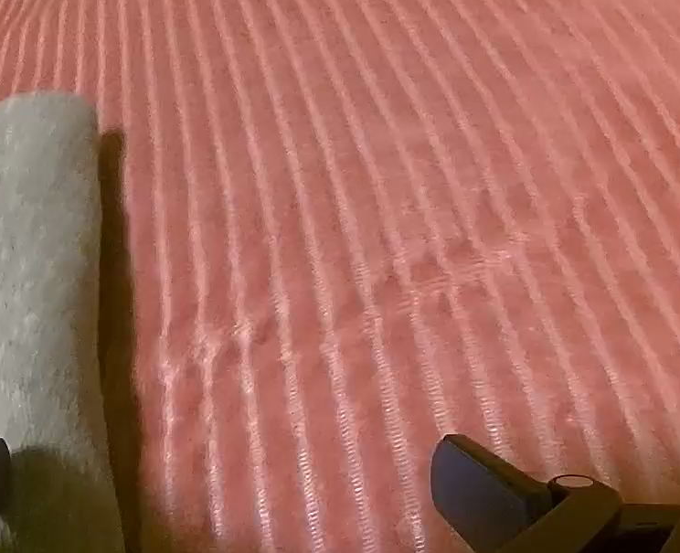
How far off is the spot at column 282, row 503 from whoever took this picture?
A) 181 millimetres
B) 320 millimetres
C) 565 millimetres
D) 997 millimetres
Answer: A
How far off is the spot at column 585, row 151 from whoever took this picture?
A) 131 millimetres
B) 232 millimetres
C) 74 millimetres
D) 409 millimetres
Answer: B
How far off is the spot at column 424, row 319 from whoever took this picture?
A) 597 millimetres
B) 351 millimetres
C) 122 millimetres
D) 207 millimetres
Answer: D
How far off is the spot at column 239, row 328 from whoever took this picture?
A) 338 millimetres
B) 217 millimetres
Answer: B
